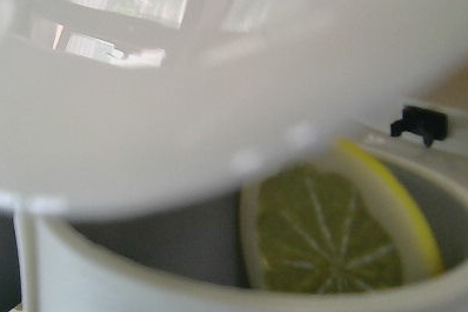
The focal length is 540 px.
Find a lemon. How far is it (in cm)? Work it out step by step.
Position in the image: (332, 224)
Opposite edges: (243, 244), (414, 201)
Size in pixels = √((414 - 243)² + (244 - 201)²) = 176 px
Actual size ≈ 4.6 cm
Depth = focal length × actual size / size in pixels = 540 × 4.6 / 176 = 14.1 cm
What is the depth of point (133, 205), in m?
0.15
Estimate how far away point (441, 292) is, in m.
0.12
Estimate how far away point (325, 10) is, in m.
0.22
